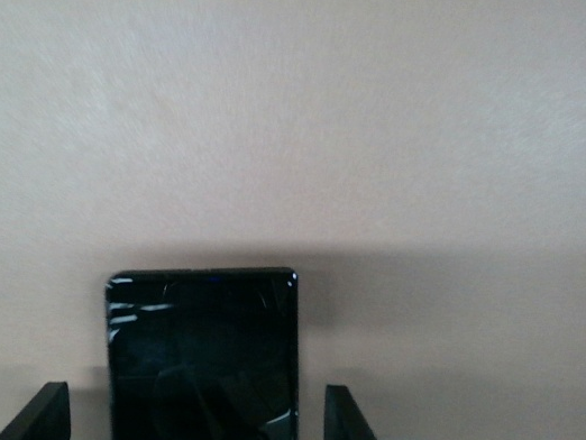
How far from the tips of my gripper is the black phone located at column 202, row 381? 1.4 cm
